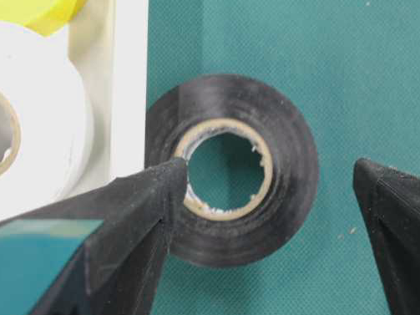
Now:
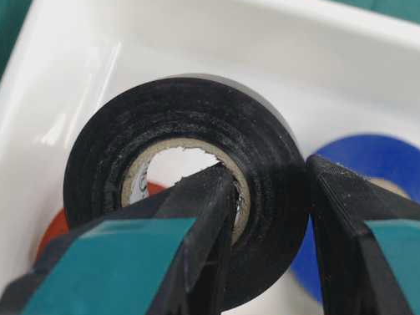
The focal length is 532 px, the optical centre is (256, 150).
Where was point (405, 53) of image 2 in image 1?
out of view
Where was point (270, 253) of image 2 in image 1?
moved
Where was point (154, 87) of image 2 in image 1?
moved
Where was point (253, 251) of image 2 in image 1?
moved
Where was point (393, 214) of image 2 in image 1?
on the gripper
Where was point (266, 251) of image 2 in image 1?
moved
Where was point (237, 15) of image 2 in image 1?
out of view
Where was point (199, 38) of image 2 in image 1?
out of view
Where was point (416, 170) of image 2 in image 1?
out of view
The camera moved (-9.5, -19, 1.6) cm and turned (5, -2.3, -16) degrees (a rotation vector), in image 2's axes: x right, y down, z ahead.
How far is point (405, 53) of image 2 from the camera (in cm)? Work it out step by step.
Match in image 1: out of view, so can't triangulate
Estimated depth ~ 20.0 cm
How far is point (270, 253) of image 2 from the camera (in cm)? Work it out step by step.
Match in image 1: it moved, so can't triangulate
Estimated depth ~ 15.4 cm
